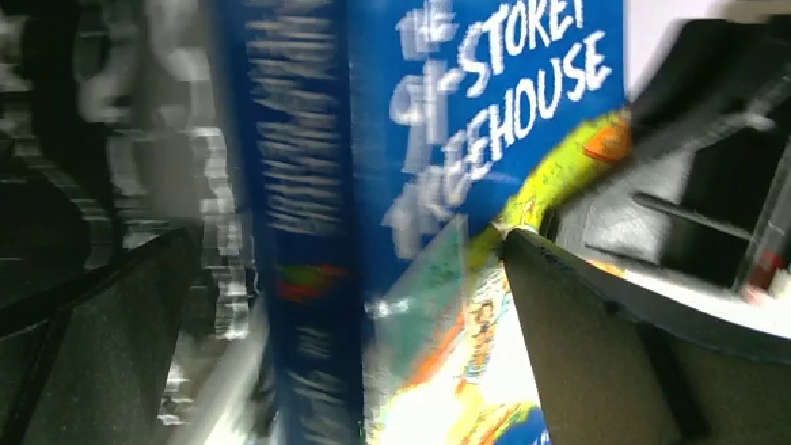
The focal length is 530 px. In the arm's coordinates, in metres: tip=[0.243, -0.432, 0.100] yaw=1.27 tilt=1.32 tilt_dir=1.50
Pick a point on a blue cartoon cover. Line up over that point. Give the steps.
Blue cartoon cover: pixel (403, 86)
Where the gripper would land: (80, 189)
Gap right in the picture ≈ -0.015 m (as if seen from straight overhead; perspective puts the point's pixel right of the landing spot)
Gap up in the picture ≈ 0.059 m
Picture right, in the arm's axes = (cos(yaw), sin(yaw)) = (cos(1.27), sin(1.27)) = (0.296, 0.955)
Picture up, in the arm's axes = (-sin(yaw), cos(yaw)) = (-0.955, 0.296)
Move = gap right × picture right + gap up × picture up = -0.015 × (0.296, 0.955) + 0.059 × (-0.955, 0.296) = (-0.061, 0.003) m
Goal = tip + move = (0.243, -0.432) + (-0.061, 0.003) = (0.182, -0.429) m
Length of the move = √((-0.061)² + 0.003²) = 0.061 m
Lined up before moving (within 0.02 m)? 0.061 ≥ 0.02, so no
